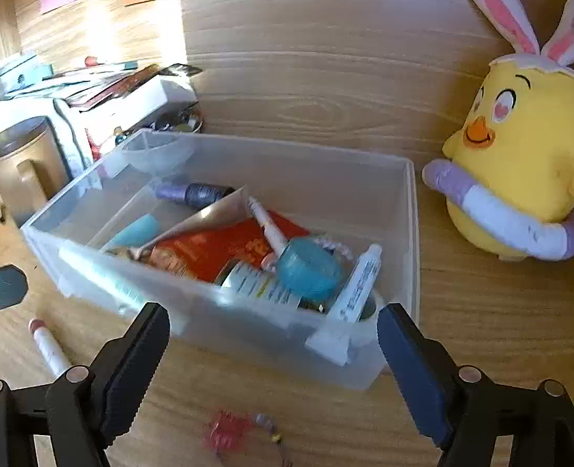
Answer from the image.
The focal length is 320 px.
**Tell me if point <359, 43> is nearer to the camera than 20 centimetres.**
no

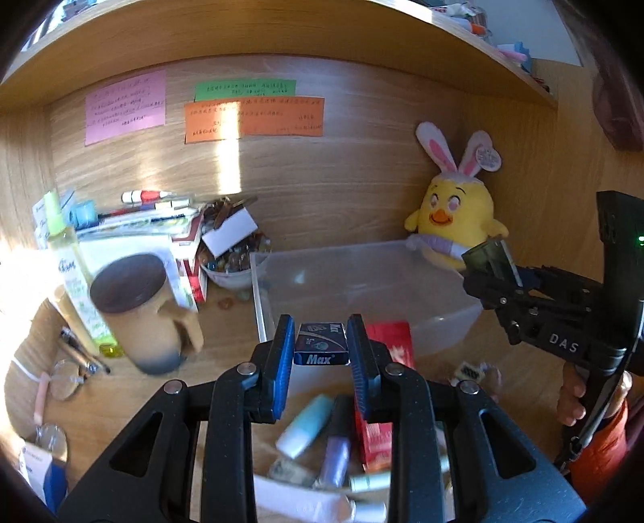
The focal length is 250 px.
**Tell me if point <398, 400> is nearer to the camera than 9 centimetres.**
yes

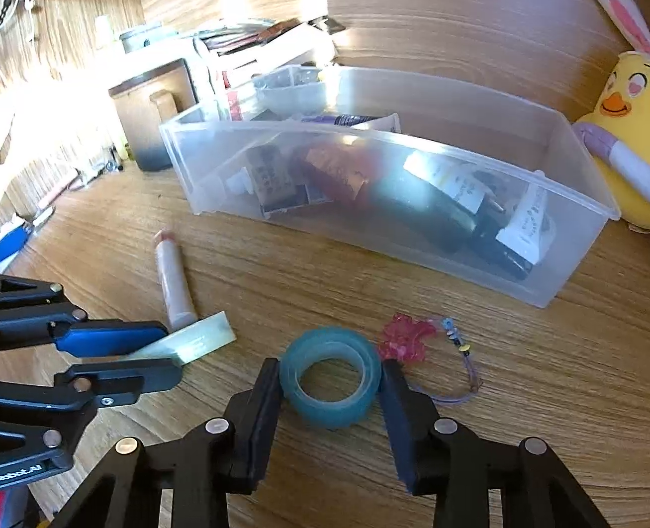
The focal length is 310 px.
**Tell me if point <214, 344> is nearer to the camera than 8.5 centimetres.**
no

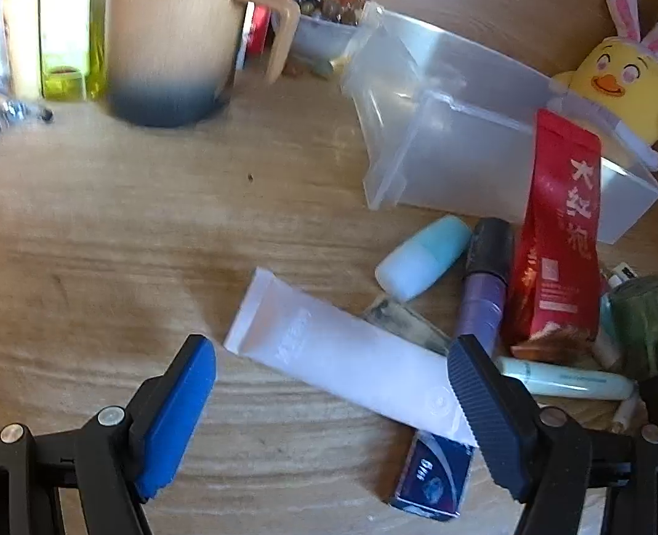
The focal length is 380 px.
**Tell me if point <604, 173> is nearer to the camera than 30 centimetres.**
yes

